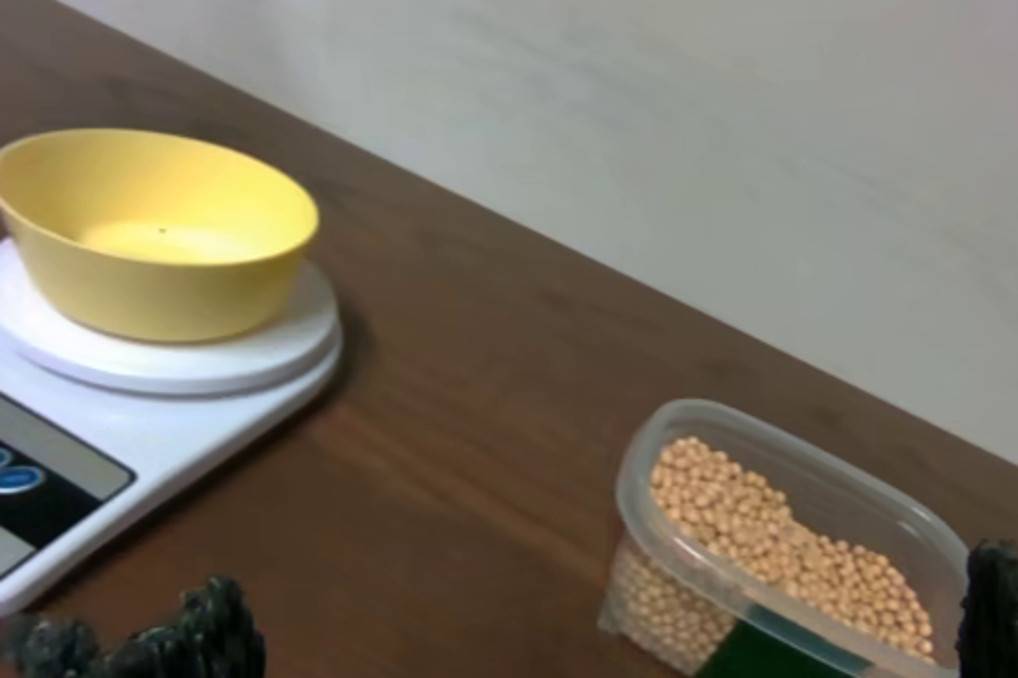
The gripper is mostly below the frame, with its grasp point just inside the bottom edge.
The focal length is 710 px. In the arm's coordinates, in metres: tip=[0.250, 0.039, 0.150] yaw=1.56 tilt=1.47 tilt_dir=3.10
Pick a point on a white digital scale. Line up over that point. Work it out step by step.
White digital scale: pixel (66, 421)
Where the gripper would land: below the image
Gap right in the image ≈ -0.162 m
Gap up in the image ≈ 0.152 m
Image right, in the arm's axes = (cos(yaw), sin(yaw)) = (cos(1.56), sin(1.56)) = (0.011, 1.000)
Image up, in the arm's axes = (-sin(yaw), cos(yaw)) = (-1.000, 0.011)
Move = gap right × image right + gap up × image up = -0.162 × (0.011, 1.000) + 0.152 × (-1.000, 0.011) = (-0.154, -0.160) m
Goal = tip + move = (0.250, 0.039) + (-0.154, -0.160) = (0.096, -0.121) m
Distance to move = √((-0.154)² + (-0.160)²) = 0.222 m
Lined up to begin with (within 0.02 m)? 0.222 ≥ 0.02, so no
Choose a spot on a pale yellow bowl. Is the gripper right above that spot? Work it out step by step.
Pale yellow bowl: pixel (164, 227)
Where the gripper would land: below the image
Gap right in the image ≈ -0.186 m
Gap up in the image ≈ 0.267 m
Image right, in the arm's axes = (cos(yaw), sin(yaw)) = (cos(1.56), sin(1.56)) = (0.011, 1.000)
Image up, in the arm's axes = (-sin(yaw), cos(yaw)) = (-1.000, 0.011)
Move = gap right × image right + gap up × image up = -0.186 × (0.011, 1.000) + 0.267 × (-1.000, 0.011) = (-0.269, -0.183) m
Goal = tip + move = (0.250, 0.039) + (-0.269, -0.183) = (-0.019, -0.144) m
Distance to move = √((-0.269)² + (-0.183)²) = 0.325 m
Lined up (within 0.02 m)? 0.325 ≥ 0.02, so no
